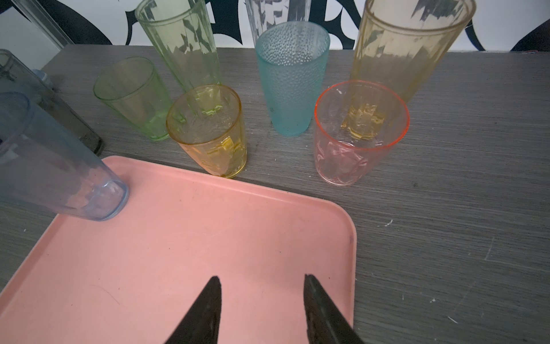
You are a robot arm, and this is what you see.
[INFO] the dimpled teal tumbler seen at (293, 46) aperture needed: 0.071 metres.
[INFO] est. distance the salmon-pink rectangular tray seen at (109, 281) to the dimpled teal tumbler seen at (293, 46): 0.341 metres.
